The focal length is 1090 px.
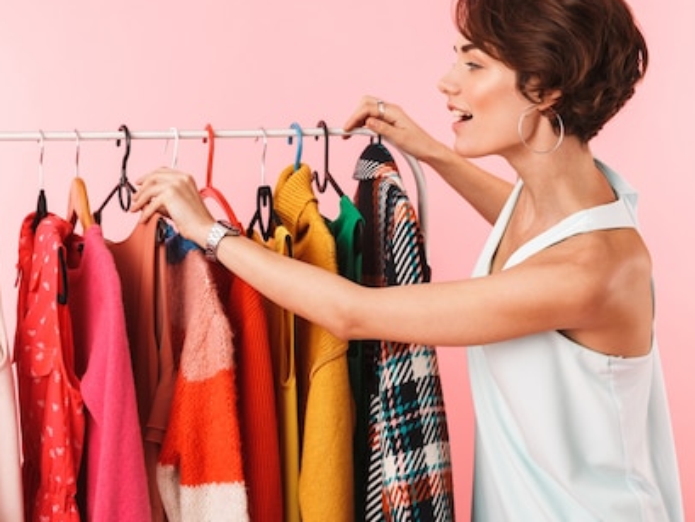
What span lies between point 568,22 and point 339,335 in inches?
24.9

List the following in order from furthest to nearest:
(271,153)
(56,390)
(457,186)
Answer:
1. (271,153)
2. (457,186)
3. (56,390)

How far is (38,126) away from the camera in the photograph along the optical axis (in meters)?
3.05

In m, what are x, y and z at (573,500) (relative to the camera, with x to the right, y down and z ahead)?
(0.38, 0.40, 1.88)

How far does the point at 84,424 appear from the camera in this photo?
68.8 inches

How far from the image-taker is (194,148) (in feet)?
10.0

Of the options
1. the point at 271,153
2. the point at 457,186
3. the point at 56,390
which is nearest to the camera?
the point at 56,390

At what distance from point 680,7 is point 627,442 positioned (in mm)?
1964

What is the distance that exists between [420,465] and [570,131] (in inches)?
24.4

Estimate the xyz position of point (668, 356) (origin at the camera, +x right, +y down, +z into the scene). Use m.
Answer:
(1.01, 0.30, 3.52)

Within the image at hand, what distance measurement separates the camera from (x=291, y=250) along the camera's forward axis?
1.85 metres

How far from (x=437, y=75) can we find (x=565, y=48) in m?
1.49

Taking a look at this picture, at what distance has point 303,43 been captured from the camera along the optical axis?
316 cm

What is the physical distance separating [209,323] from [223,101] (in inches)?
57.8

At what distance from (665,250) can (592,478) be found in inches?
67.8

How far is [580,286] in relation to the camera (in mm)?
1768

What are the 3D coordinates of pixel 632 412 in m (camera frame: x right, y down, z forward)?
(0.48, 0.26, 1.89)

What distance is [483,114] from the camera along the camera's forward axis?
6.20 feet

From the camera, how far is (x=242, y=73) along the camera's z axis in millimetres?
3117

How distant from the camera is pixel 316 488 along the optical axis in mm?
1808

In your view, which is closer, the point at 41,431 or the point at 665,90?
the point at 41,431

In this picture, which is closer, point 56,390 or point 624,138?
point 56,390

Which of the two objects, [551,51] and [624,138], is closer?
[551,51]
